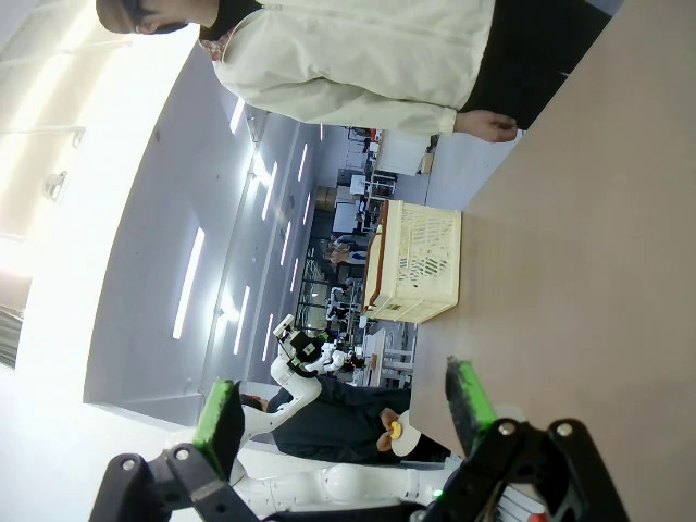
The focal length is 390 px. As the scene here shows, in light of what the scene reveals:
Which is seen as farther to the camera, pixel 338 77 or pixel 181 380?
pixel 181 380

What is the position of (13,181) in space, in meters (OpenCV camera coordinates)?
(-2.385, -0.628, 2.029)

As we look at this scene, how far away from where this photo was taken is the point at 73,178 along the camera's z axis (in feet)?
7.185

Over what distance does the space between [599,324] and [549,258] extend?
6.37 inches

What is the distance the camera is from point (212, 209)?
384.8 centimetres

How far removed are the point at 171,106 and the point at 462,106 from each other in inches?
105.47

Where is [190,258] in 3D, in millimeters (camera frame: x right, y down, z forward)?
(-1484, -101, 3526)

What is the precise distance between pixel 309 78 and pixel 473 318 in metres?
0.610

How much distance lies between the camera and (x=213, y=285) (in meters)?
4.122

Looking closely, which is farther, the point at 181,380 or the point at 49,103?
the point at 181,380

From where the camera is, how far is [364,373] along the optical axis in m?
3.309

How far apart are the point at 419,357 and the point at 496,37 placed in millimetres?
960

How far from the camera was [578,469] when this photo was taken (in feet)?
0.251

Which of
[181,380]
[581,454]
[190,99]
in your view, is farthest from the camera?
[181,380]

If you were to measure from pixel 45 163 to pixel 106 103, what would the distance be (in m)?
0.633

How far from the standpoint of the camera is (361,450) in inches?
73.69

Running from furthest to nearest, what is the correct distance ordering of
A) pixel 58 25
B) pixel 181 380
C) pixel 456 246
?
pixel 181 380
pixel 58 25
pixel 456 246

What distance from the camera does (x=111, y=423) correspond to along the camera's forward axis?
1874 millimetres

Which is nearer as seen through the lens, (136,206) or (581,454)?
(581,454)

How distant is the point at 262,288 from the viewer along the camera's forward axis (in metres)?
4.873

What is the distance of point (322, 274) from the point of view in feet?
17.014

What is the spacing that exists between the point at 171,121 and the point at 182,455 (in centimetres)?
322.0

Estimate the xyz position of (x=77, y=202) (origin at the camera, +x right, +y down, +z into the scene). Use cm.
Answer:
(-180.7, -44.3, 218.0)
